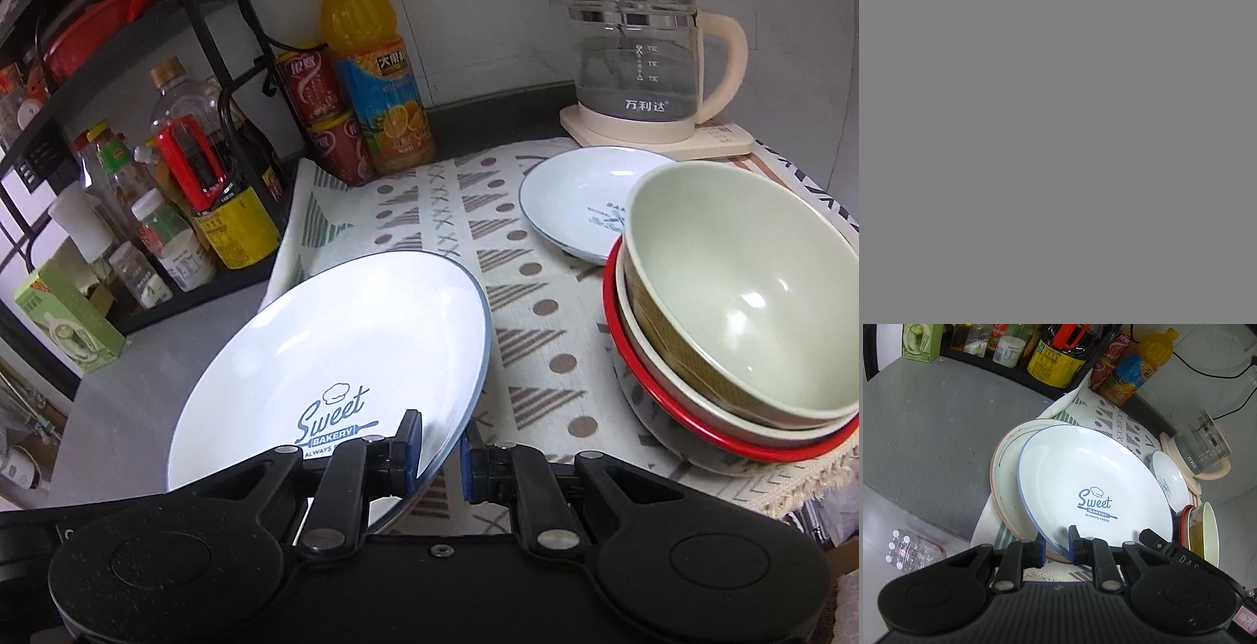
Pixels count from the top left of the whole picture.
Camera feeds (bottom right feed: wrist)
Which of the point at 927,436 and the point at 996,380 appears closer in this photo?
the point at 927,436

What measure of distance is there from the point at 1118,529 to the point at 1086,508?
0.142 ft

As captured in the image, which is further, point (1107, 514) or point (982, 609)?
point (1107, 514)

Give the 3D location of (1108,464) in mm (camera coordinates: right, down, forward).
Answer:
(66, -32, 232)

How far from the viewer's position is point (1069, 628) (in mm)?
40

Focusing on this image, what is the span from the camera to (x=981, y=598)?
0.049 m

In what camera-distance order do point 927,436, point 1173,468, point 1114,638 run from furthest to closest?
point 1173,468, point 927,436, point 1114,638

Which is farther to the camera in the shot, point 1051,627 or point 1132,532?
point 1132,532

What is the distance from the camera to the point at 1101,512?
20.0 cm

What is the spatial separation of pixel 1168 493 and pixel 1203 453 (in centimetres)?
15.8

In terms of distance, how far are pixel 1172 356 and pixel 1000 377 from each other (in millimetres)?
447

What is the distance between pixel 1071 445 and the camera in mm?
219

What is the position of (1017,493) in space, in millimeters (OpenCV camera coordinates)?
(-44, 6, 194)

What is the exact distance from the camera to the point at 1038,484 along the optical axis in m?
0.184

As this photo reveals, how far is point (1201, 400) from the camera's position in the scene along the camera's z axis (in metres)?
0.399

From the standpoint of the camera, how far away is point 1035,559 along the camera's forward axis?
0.327ft

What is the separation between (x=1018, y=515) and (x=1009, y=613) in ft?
0.463

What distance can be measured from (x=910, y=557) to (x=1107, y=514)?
0.227 m

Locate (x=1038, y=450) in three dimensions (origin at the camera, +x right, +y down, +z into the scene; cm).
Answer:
(-2.1, -4.1, 19.6)

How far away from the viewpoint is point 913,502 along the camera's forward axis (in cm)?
15.9

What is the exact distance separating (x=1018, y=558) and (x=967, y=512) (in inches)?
5.32

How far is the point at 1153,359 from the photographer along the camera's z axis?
0.298m

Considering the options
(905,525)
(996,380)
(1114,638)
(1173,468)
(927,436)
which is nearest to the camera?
(1114,638)
